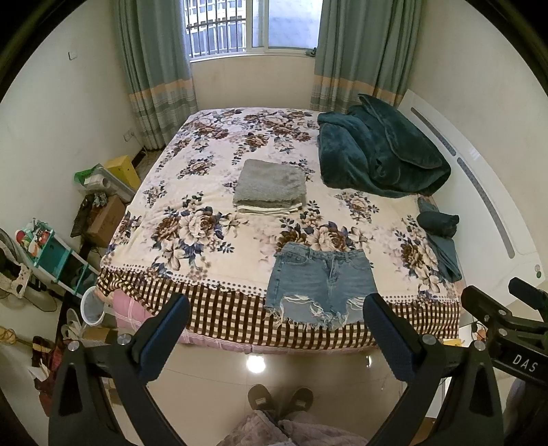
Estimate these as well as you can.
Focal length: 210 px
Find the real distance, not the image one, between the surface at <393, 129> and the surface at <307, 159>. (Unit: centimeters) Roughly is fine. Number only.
55

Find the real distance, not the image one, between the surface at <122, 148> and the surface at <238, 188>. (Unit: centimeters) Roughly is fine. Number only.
182

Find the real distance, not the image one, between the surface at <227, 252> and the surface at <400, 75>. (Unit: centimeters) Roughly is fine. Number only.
200

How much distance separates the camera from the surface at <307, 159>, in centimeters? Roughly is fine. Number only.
119

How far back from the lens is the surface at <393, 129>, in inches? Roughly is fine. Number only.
37

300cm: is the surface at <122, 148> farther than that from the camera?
nope

